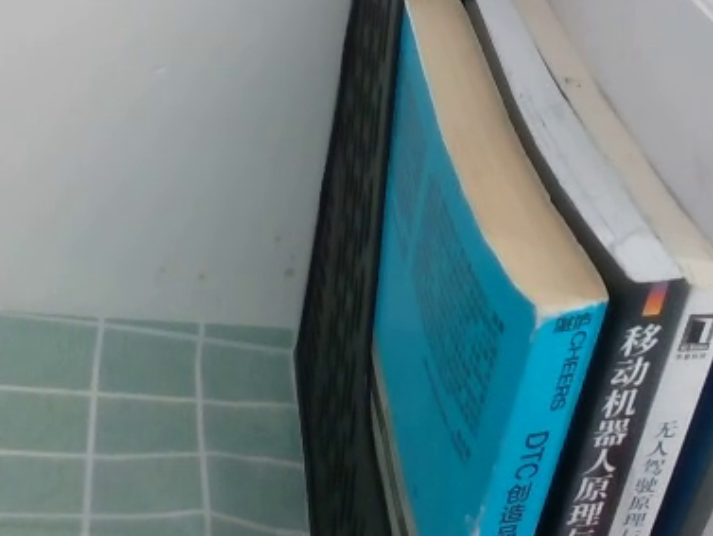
Is the gap between the camera and the spot at (x=689, y=410) smaller than 51 cm?
yes
The spot at (x=101, y=510) and the spot at (x=154, y=262): which is further from the camera?
the spot at (x=154, y=262)
Pick the nearer of the spot at (x=265, y=385) and the spot at (x=447, y=12).
the spot at (x=447, y=12)
